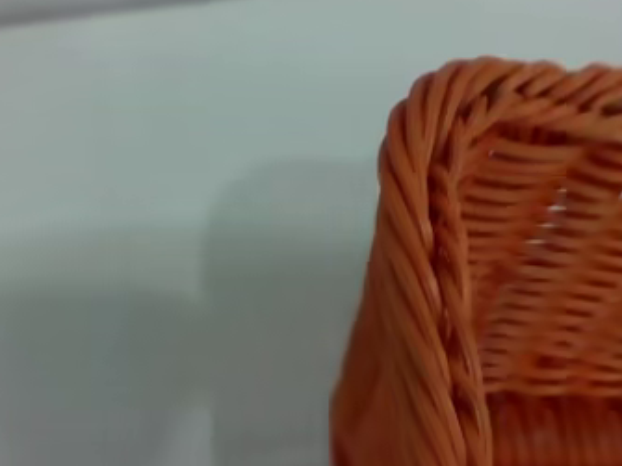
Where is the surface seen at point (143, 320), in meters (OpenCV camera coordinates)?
(-0.056, 0.029, 0.375)

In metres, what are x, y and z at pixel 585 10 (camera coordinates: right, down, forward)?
(0.106, -0.087, 0.459)

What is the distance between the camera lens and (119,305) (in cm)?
37.5

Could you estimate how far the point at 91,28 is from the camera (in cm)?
42.0

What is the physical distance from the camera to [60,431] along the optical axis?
35.2 cm

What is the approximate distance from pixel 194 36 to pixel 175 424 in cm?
15.0

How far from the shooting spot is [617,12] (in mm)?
462

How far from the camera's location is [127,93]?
41.0cm

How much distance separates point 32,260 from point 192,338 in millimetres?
61

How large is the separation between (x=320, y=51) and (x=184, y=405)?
14.8cm

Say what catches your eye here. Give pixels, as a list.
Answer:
- orange basket [452, 375]

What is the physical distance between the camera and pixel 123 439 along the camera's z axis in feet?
1.165

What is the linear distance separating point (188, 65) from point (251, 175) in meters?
0.051

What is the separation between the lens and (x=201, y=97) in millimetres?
413

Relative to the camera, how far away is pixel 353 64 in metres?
0.431
